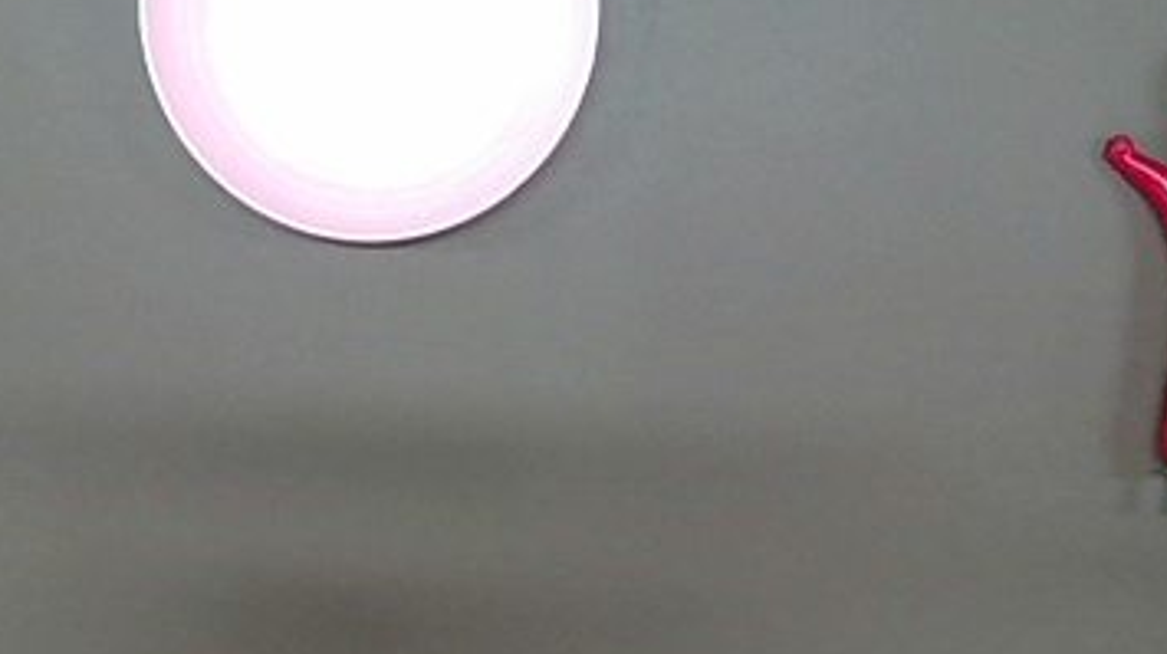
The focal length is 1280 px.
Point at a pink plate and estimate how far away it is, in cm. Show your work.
Location: (366, 4)
Endpoints: (142, 6), (596, 6)
Apparent size = 596 − 142 = 454 px
Actual size ≈ 19.6 cm
Distance from the camera = focal length × actual size / apparent size = 1280 × 19.6 / 454 = 55.3 cm
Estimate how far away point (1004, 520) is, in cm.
60.3
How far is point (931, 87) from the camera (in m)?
0.57
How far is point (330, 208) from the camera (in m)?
0.57
